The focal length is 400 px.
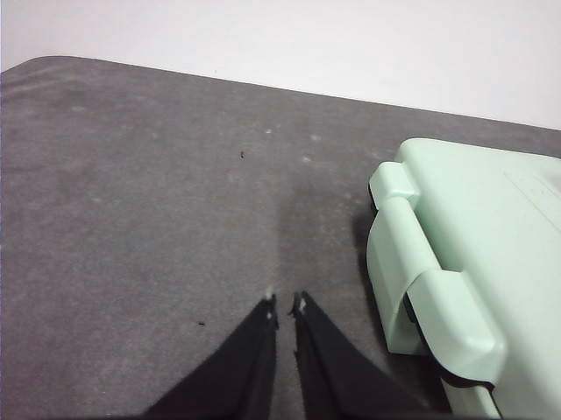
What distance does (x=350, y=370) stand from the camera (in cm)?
7.8

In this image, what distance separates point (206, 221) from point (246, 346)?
0.841 feet

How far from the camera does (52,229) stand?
0.30 metres

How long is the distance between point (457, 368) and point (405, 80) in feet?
1.90

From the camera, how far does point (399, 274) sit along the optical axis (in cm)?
23.4

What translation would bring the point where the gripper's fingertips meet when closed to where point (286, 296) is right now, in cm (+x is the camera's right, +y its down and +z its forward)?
(-0.2, 3.1, 15.8)

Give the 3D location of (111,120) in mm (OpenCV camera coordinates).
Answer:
(-205, -106, 469)

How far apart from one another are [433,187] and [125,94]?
1.440 ft

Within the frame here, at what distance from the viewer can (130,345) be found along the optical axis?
0.23m

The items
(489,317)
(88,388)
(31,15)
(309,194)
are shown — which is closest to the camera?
(489,317)

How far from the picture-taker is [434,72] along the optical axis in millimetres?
660

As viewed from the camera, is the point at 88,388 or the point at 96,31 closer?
the point at 88,388

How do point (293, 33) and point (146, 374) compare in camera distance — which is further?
point (293, 33)

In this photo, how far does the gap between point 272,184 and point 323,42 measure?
33.5cm

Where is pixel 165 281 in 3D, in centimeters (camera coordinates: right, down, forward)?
(-8.4, 4.9, 27.4)

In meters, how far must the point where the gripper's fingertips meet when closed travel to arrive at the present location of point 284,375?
0.12

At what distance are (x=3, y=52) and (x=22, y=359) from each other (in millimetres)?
615

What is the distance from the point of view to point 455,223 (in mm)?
237

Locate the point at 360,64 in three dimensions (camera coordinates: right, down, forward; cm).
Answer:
(12.0, -23.9, 65.1)

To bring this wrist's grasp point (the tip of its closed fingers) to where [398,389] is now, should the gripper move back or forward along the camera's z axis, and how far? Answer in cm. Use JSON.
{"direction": "back", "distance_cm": 5.1}

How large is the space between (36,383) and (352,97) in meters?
0.61

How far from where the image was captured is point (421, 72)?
66.0 cm

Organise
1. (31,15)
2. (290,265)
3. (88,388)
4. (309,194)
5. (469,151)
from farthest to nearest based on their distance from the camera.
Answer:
(31,15), (309,194), (469,151), (290,265), (88,388)

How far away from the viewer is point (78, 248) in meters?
0.29

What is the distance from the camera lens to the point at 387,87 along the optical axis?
2.210ft

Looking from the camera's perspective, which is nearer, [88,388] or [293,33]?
[88,388]

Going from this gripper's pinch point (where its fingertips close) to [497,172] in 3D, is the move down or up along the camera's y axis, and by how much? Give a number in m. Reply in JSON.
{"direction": "up", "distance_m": 0.058}
